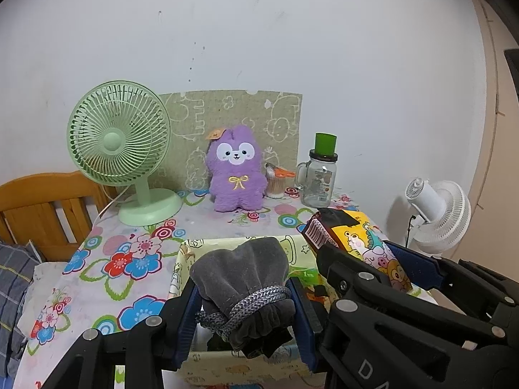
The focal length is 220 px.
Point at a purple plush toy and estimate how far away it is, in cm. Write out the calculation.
Location: (233, 156)
Opposite edges: (211, 172), (260, 166)
Span in the image = sqrt((260 - 211)^2 + (172 - 166)^2) = 49 px
Actual span ≈ 12.1 cm
Distance = focal length * actual span / span in the image = 220 * 12.1 / 49 = 54.3 cm
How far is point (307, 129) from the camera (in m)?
0.570
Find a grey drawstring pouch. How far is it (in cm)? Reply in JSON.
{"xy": [247, 301], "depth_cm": 8.8}
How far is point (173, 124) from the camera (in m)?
0.532
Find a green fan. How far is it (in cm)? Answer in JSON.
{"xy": [118, 127], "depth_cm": 31.6}
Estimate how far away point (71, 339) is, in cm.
21.6
